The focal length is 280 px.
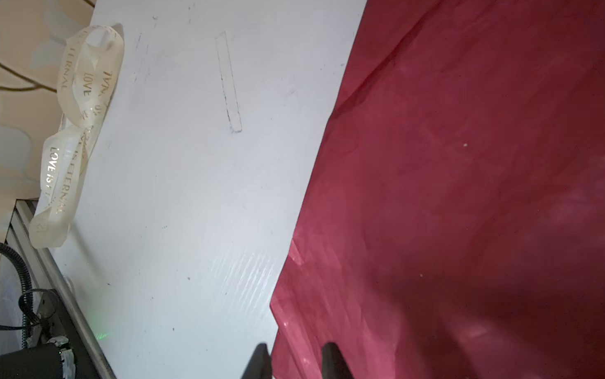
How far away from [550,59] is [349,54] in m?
0.096

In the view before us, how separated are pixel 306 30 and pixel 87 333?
0.364 meters

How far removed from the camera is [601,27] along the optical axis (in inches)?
4.67

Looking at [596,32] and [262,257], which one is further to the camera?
[262,257]

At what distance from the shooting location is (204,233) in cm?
22.1

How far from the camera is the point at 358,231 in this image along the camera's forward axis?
0.516ft

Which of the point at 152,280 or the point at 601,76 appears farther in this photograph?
the point at 152,280

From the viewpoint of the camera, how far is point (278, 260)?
0.182m

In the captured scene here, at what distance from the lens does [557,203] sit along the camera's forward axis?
0.118 metres

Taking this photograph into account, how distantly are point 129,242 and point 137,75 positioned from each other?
6.80 inches

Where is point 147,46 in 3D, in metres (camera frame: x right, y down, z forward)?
(-0.170, -0.146, 0.304)

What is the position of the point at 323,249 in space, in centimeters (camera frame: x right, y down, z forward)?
(1.3, 3.4, 16.7)

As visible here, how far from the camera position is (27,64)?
41.0cm

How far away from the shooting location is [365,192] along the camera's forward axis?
15.8 cm

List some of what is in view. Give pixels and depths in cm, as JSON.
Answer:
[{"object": "cream ribbon", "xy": [84, 100], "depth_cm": 32.6}]

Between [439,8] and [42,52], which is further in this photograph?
[42,52]

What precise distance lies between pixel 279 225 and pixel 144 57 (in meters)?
0.253

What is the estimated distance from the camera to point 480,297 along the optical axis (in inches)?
4.98
